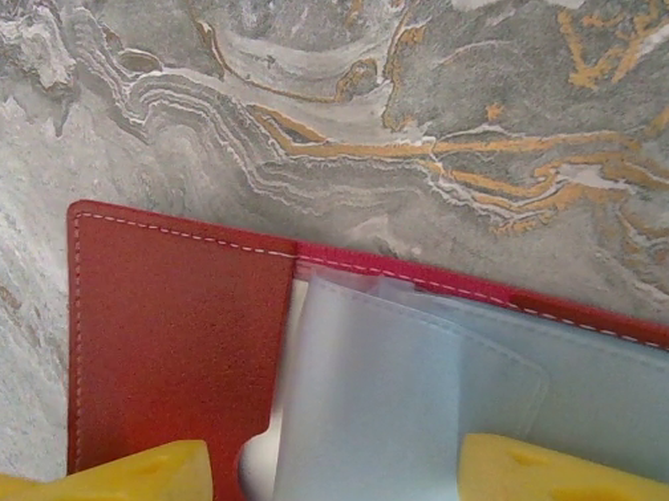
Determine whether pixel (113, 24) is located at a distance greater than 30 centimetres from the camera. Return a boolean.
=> False
